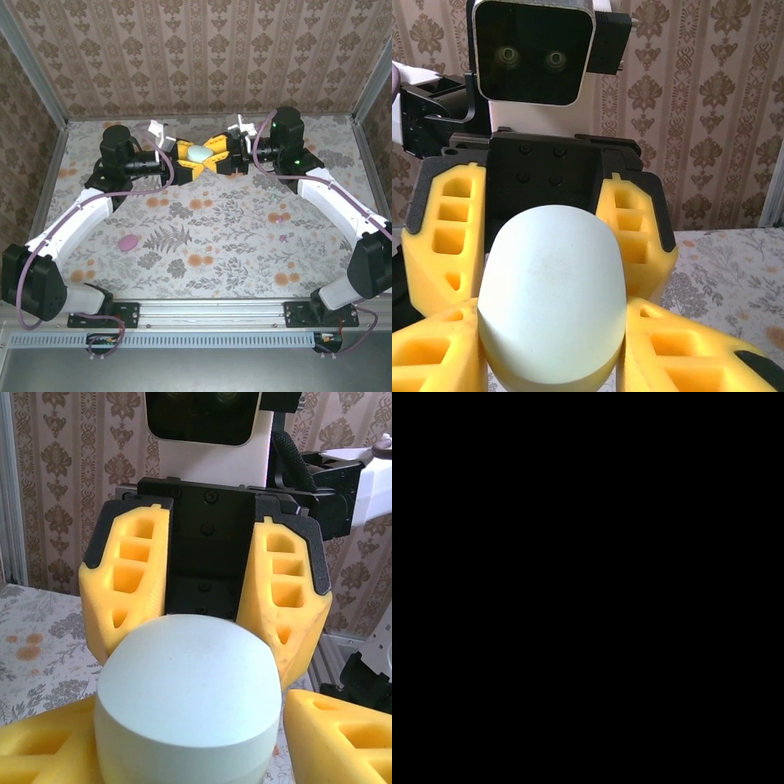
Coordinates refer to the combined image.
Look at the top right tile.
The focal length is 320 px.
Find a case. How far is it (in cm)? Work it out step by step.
Pixel: (552, 270)
Edge pixels: (479, 298), (625, 298)
Apparent size = 625 - 479 = 146 px
Real size ≈ 3.9 cm
Depth = focal length * real size / apparent size = 320 * 3.9 / 146 = 8.5 cm
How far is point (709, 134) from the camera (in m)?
0.679
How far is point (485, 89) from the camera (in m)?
0.128
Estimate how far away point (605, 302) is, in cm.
8.1
